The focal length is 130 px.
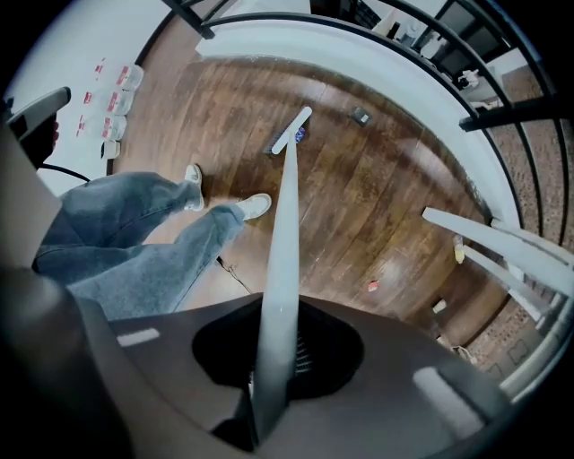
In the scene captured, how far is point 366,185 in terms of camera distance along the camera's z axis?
1.748ft

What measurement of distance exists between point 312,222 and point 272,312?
0.576 metres

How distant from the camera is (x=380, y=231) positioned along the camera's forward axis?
57.6cm

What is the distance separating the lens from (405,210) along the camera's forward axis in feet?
1.701

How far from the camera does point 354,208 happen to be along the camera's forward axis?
1.881ft

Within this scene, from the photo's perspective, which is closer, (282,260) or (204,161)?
(282,260)

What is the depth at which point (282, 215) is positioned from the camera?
0.393 feet

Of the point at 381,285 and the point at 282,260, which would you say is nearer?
the point at 282,260

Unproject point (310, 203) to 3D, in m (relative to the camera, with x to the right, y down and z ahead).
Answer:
(0.121, -0.107, 0.607)

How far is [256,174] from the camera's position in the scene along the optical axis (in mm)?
614

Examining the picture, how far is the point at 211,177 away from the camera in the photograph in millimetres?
666

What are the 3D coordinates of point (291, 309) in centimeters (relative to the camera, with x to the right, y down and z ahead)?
(0.5, 5.5, 8.1)

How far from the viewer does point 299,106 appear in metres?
0.483

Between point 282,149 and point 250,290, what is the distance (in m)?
0.860

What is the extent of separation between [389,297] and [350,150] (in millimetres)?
880

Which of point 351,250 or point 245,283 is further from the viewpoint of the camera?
point 245,283

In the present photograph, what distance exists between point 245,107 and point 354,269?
1.006m
